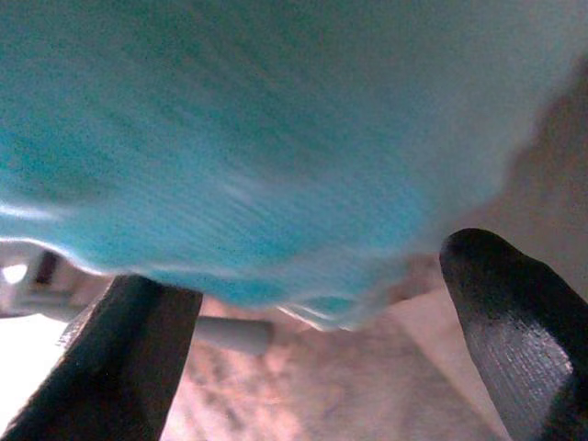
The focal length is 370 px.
depth diff the point at (217, 331) - the point at (158, 292) (cm): 69
the point at (202, 410) camera depth (cm): 91
the point at (469, 252) distance to camera (cm): 8
nearer item, the point at (278, 237) vs the point at (436, 366): point at (278, 237)
the point at (525, 347) depth from viewpoint (cm): 6
the point at (217, 331)–the point at (436, 366) distance (cm): 42
